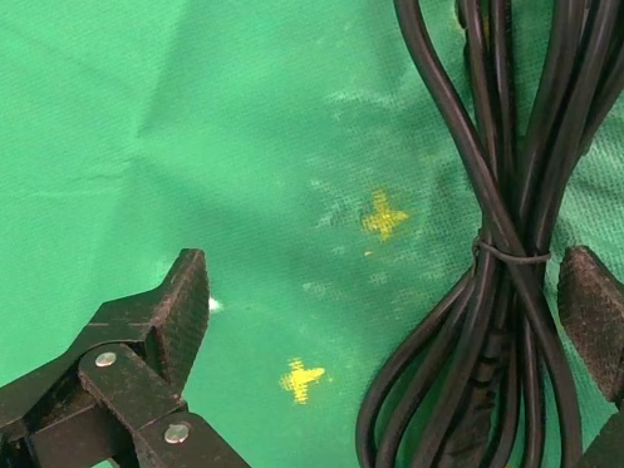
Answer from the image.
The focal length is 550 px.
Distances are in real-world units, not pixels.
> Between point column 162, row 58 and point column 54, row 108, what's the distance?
Somewhere around 4.2 cm.
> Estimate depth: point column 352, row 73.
Roughly 15.4 cm from the viewpoint.
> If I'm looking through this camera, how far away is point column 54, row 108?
I'd estimate 18.2 cm.
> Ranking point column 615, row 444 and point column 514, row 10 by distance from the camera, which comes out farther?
My answer is point column 514, row 10.
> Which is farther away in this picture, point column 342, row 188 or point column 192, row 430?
Point column 342, row 188 is more distant.
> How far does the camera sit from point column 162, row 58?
It's about 16.8 cm away.
